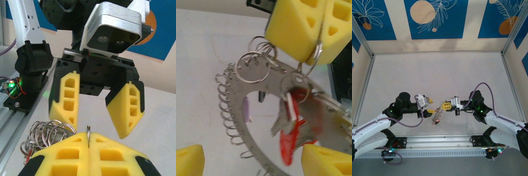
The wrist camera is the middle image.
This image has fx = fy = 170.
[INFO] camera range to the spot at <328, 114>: 4 in
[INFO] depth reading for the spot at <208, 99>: 13 in
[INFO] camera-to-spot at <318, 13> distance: 4 in
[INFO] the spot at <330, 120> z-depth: 4 in
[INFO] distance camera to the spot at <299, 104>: 4 in
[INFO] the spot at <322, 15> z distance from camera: 4 in
